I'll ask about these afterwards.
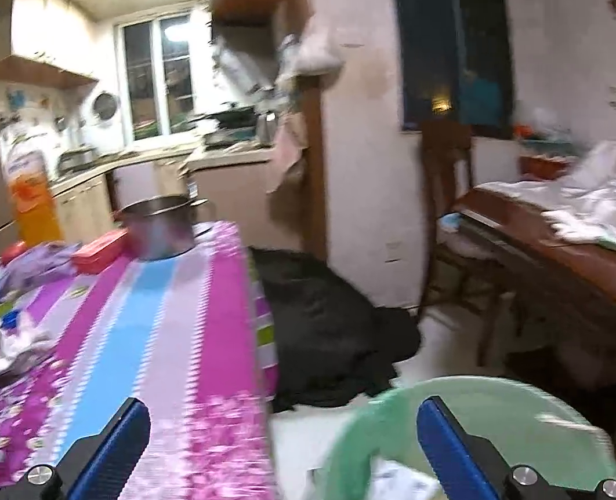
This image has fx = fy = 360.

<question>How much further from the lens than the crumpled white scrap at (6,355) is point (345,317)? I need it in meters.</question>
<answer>1.13 m</answer>
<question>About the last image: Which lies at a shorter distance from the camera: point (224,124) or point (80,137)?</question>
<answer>point (224,124)</answer>
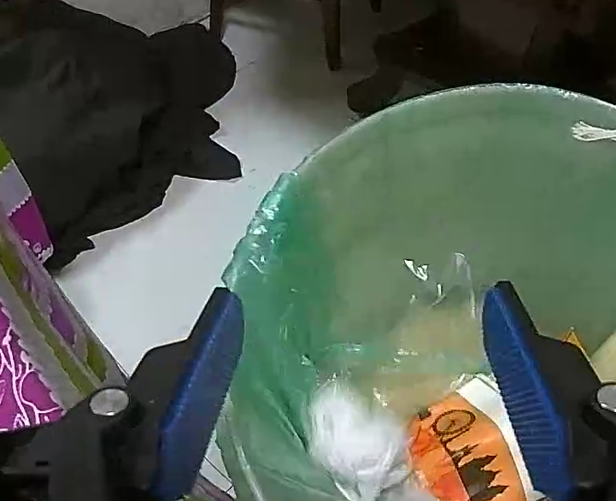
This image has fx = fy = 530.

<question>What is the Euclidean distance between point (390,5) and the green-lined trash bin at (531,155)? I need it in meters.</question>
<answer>1.57 m</answer>
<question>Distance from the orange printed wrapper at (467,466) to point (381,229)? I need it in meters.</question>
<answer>0.14 m</answer>
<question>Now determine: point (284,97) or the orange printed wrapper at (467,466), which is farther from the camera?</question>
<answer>point (284,97)</answer>
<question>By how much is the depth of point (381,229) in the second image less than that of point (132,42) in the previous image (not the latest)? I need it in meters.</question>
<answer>2.63 m</answer>
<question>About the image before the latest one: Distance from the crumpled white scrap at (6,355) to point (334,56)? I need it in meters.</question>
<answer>1.42 m</answer>
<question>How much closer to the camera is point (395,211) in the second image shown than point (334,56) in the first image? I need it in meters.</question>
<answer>1.03 m</answer>
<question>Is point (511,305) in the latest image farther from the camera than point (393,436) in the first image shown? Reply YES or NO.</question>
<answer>NO</answer>
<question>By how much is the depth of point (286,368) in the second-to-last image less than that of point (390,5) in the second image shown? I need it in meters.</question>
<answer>0.41 m</answer>
